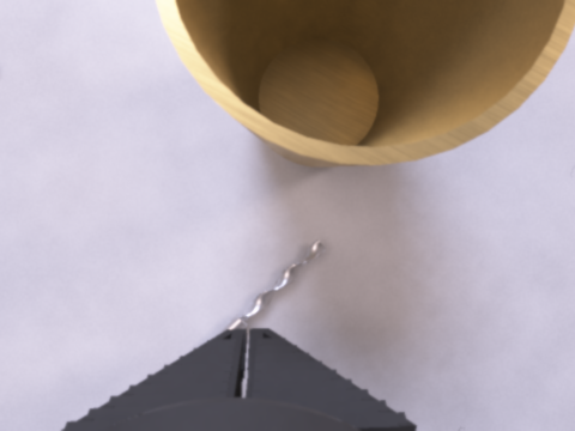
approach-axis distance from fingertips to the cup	7.1 cm
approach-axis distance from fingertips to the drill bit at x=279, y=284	3.0 cm
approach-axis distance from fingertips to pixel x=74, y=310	3.0 cm
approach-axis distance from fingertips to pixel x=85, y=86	7.4 cm
